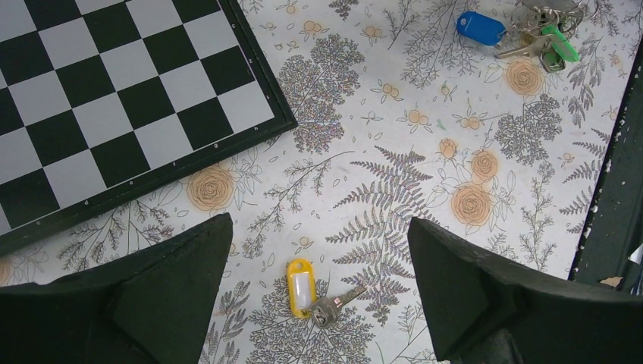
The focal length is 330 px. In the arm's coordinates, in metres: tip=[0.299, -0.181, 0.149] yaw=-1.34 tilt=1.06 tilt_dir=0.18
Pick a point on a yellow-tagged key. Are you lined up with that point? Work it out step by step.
Yellow-tagged key: pixel (300, 276)
Going straight down, the gripper lands at: (304, 236)
Offset right in the picture ~ -0.003 m
Offset up in the picture ~ -0.033 m
Picture right, in the arm's axes = (cos(yaw), sin(yaw)) = (cos(-1.34), sin(-1.34)) = (0.229, -0.973)
Picture up, in the arm's axes = (-sin(yaw), cos(yaw)) = (0.973, 0.229)
Move = offset right * picture right + offset up * picture up = -0.003 * (0.229, -0.973) + (-0.033) * (0.973, 0.229) = (-0.033, -0.005) m
New position = tip + move = (0.299, -0.181) + (-0.033, -0.005) = (0.266, -0.186) m
Length of the move = sqrt((-0.033)**2 + (-0.005)**2) = 0.033 m
Lined up (within 0.02 m)? 0.033 >= 0.02, so no
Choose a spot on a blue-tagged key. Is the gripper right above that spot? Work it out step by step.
Blue-tagged key: pixel (481, 28)
Going straight down, the gripper lands at: (304, 236)
Offset right in the picture ~ 0.166 m
Offset up in the picture ~ 0.198 m
Picture right, in the arm's axes = (cos(yaw), sin(yaw)) = (cos(-1.34), sin(-1.34)) = (0.229, -0.973)
Picture up, in the arm's axes = (-sin(yaw), cos(yaw)) = (0.973, 0.229)
Move = offset right * picture right + offset up * picture up = 0.166 * (0.229, -0.973) + 0.198 * (0.973, 0.229) = (0.231, -0.116) m
New position = tip + move = (0.299, -0.181) + (0.231, -0.116) = (0.530, -0.297) m
Length of the move = sqrt(0.231**2 + (-0.116)**2) = 0.258 m
Lined up (within 0.02 m)? 0.258 >= 0.02, so no
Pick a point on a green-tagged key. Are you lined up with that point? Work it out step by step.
Green-tagged key: pixel (563, 48)
Going straight down, the gripper lands at: (304, 236)
Offset right in the picture ~ 0.252 m
Offset up in the picture ~ 0.184 m
Picture right, in the arm's axes = (cos(yaw), sin(yaw)) = (cos(-1.34), sin(-1.34)) = (0.229, -0.973)
Picture up, in the arm's axes = (-sin(yaw), cos(yaw)) = (0.973, 0.229)
Move = offset right * picture right + offset up * picture up = 0.252 * (0.229, -0.973) + 0.184 * (0.973, 0.229) = (0.237, -0.203) m
New position = tip + move = (0.299, -0.181) + (0.237, -0.203) = (0.536, -0.384) m
Length of the move = sqrt(0.237**2 + (-0.203)**2) = 0.312 m
Lined up (within 0.02 m)? 0.312 >= 0.02, so no
